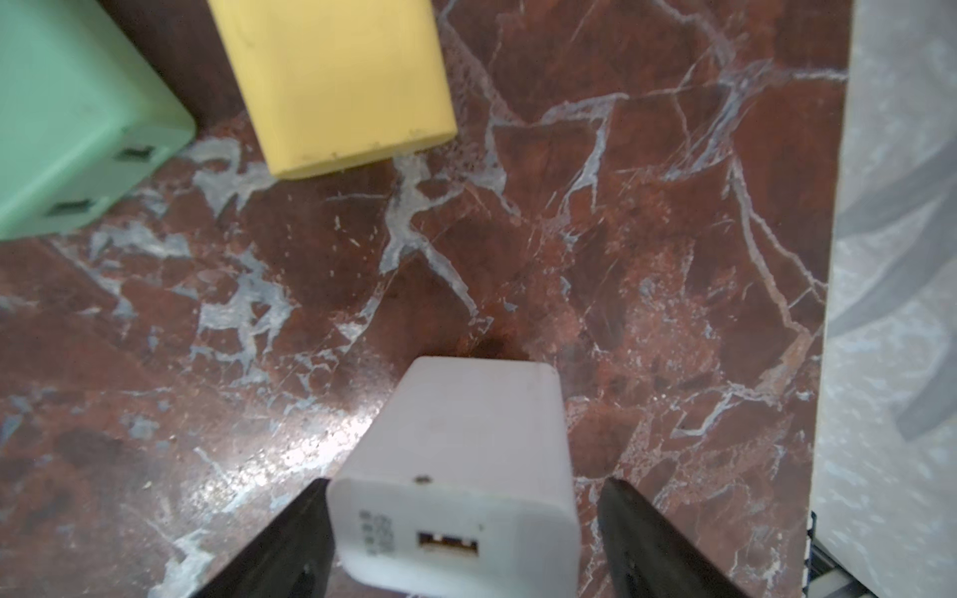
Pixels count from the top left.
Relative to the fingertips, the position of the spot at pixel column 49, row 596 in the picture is lower.
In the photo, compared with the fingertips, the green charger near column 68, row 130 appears higher.
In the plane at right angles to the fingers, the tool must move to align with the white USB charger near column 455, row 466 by 3 mm to the left and 30 mm up.
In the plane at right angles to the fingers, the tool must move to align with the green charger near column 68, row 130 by 73 mm to the left and 87 mm up.
